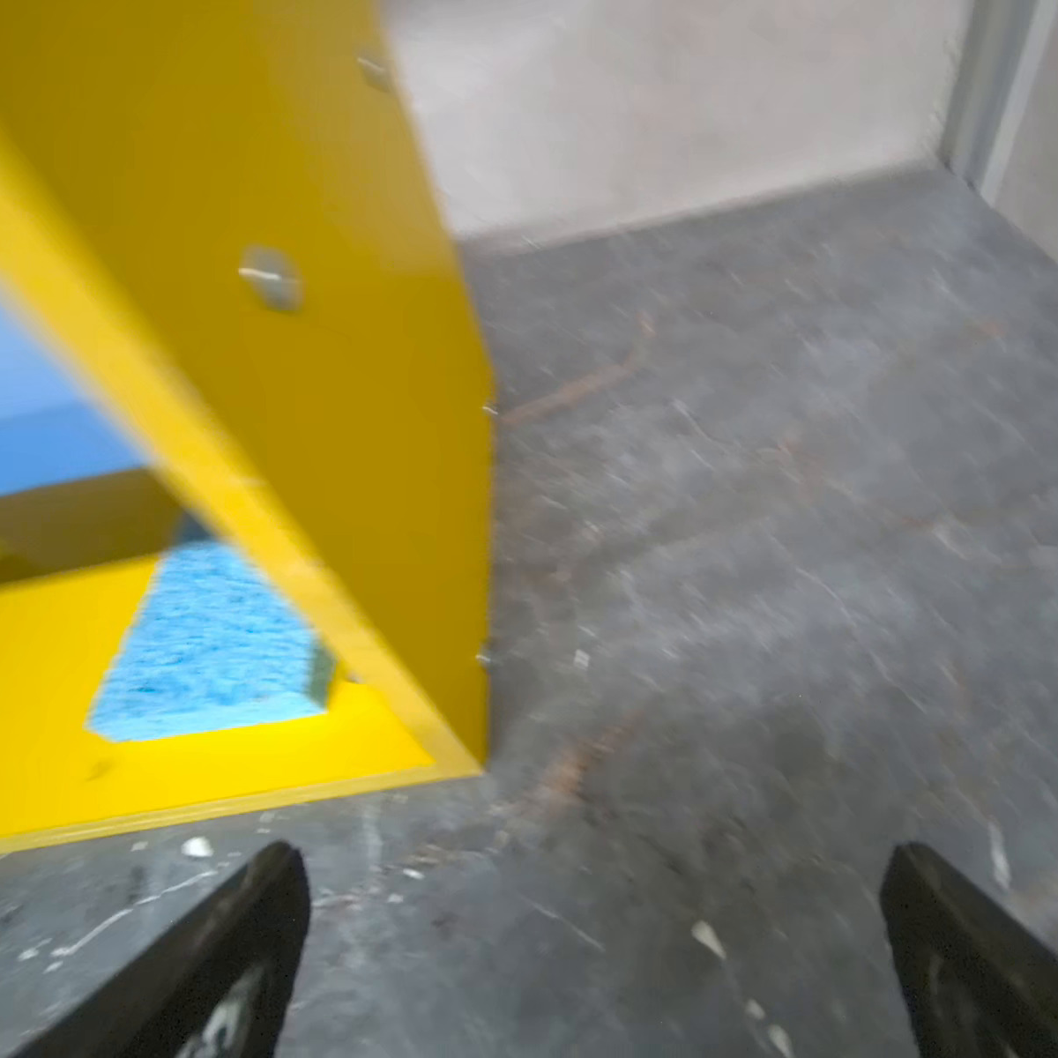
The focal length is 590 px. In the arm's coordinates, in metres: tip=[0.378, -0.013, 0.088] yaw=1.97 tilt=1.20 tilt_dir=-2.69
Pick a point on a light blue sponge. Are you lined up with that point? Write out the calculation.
Light blue sponge: at (219, 663)
Where the gripper would land, going straight down: (648, 957)
Error right in the picture ≈ -0.139 m
Error up in the picture ≈ 0.076 m
Picture right, in the arm's axes = (cos(yaw), sin(yaw)) = (cos(1.97), sin(1.97)) = (-0.389, 0.921)
Picture up, in the arm's axes = (-sin(yaw), cos(yaw)) = (-0.921, -0.389)
Move = error right × picture right + error up × picture up = -0.139 × (-0.389, 0.921) + 0.076 × (-0.921, -0.389) = (-0.016, -0.158) m
Target = tip + move = (0.378, -0.013) + (-0.016, -0.158) = (0.362, -0.171) m
Distance to move = √((-0.016)² + (-0.158)²) = 0.159 m
Lined up (within 0.02 m)? 0.159 ≥ 0.02, so no
